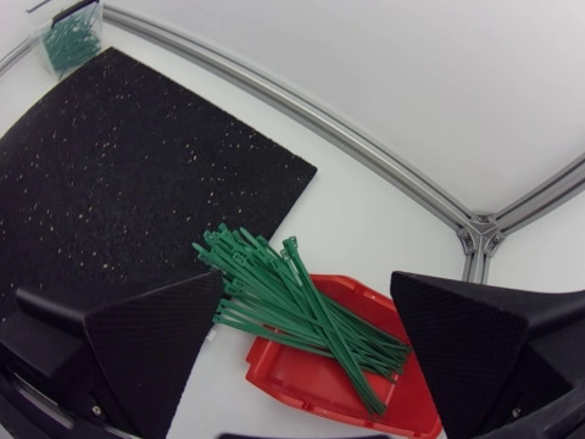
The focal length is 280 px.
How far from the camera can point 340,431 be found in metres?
0.308

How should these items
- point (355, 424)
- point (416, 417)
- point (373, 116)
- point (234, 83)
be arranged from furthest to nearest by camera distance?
point (234, 83) → point (373, 116) → point (416, 417) → point (355, 424)

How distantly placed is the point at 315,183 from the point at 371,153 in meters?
0.127

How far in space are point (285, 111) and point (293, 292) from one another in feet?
1.182

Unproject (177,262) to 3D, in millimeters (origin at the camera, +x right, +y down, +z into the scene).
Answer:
(-155, 59, 347)

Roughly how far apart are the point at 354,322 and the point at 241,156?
303mm

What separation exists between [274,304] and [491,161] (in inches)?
17.09

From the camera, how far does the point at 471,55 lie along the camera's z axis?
11.33 inches

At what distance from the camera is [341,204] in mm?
463

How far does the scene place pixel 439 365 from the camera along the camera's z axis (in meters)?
0.073

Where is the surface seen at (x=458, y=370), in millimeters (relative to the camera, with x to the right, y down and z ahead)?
(48, 45, 62)

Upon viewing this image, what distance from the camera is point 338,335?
0.313 meters

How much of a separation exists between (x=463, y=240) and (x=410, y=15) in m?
0.440

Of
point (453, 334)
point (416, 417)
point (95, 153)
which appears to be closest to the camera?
point (453, 334)

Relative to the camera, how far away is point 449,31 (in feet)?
0.917

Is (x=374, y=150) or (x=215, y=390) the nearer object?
(x=215, y=390)

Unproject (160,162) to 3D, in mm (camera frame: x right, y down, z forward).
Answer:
(-210, -87, 397)

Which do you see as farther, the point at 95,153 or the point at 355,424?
the point at 95,153

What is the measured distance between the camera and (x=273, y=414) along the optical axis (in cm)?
30.3

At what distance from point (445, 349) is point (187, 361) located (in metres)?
0.088

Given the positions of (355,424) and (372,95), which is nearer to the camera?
(355,424)

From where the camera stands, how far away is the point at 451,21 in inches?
10.46

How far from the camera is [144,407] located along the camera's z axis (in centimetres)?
5.8
